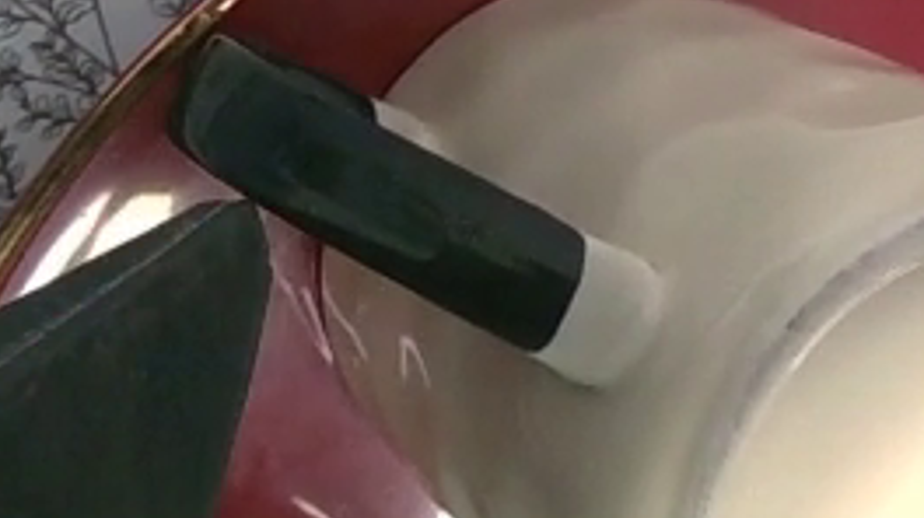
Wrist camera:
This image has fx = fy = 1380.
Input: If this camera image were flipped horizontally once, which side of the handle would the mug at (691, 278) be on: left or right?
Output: Left.
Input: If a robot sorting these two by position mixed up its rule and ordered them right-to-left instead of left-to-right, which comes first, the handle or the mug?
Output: The mug.
